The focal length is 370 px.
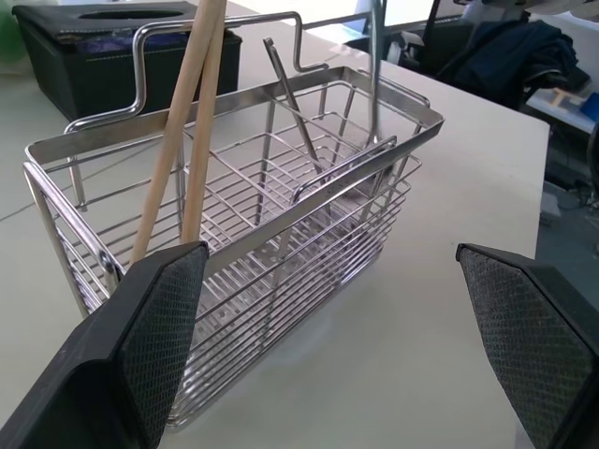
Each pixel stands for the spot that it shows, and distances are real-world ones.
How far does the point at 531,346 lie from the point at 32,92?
20.43 inches

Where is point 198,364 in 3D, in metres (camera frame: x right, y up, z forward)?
(-0.054, -0.074, 0.199)

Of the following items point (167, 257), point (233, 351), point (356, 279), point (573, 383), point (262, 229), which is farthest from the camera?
point (356, 279)

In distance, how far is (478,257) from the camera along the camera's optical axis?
94 millimetres

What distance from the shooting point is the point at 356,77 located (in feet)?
0.83

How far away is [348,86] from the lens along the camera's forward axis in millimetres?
258

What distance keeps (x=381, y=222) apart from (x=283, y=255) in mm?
120

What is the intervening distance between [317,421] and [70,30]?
38.9 cm

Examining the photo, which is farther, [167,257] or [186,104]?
[186,104]

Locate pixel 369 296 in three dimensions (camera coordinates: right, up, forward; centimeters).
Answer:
(5.4, -5.4, 29.0)

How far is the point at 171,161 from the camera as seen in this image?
0.17 metres

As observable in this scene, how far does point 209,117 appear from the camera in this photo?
0.16 m

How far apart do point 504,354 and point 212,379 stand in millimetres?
168

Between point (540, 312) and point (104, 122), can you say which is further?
point (104, 122)

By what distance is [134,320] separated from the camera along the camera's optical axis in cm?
6.2

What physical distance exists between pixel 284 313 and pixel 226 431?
0.07m

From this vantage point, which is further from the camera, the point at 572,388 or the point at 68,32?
the point at 68,32

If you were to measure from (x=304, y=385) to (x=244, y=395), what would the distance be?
3.8 centimetres

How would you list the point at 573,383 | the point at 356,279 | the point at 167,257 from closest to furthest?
1. the point at 573,383
2. the point at 167,257
3. the point at 356,279

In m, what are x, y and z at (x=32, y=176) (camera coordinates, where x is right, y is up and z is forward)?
(-0.090, 0.017, 0.124)

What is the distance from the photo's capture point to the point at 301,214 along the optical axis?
153 millimetres

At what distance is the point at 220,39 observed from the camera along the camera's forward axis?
0.15m

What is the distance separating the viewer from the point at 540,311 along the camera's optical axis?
0.07 meters
